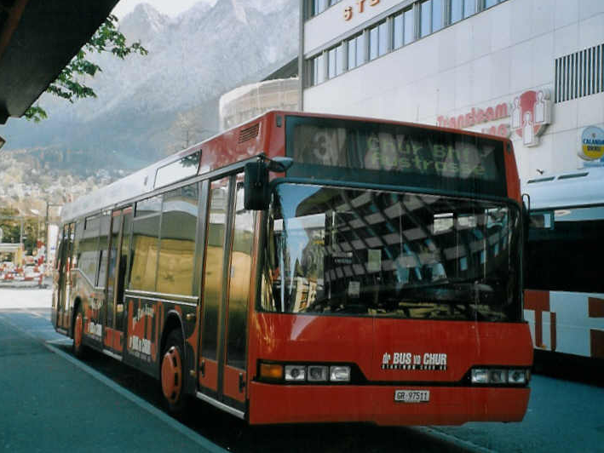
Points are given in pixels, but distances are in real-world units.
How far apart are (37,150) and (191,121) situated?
3814mm

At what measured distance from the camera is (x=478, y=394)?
22.6ft

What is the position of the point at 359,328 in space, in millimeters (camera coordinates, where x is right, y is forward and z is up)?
(422, 6591, -741)

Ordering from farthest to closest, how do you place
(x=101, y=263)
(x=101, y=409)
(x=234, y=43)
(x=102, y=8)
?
1. (x=101, y=263)
2. (x=234, y=43)
3. (x=101, y=409)
4. (x=102, y=8)

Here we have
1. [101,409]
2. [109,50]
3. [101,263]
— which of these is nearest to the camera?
[101,409]

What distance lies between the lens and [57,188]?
18938mm

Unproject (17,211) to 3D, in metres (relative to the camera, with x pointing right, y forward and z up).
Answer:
(-6.73, 21.40, 0.35)

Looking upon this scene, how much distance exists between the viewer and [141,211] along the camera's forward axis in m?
10.8

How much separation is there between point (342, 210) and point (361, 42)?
24.4 meters

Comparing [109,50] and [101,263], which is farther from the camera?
[109,50]

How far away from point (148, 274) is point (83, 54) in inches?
281

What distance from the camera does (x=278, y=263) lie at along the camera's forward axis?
661 centimetres

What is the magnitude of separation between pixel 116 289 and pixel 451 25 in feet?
56.2

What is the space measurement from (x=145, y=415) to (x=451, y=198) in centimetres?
374

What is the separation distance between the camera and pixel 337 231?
662cm

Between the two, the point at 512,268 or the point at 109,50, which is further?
the point at 109,50

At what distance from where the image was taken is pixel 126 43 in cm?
1580

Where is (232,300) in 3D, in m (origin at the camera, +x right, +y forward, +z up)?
(-0.56, 7.21, -0.59)

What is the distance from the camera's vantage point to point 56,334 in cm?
2019

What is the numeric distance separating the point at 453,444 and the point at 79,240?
8898 millimetres

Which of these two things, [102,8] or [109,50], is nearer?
[102,8]

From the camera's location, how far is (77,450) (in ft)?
23.4

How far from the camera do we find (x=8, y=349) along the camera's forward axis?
51.3 ft
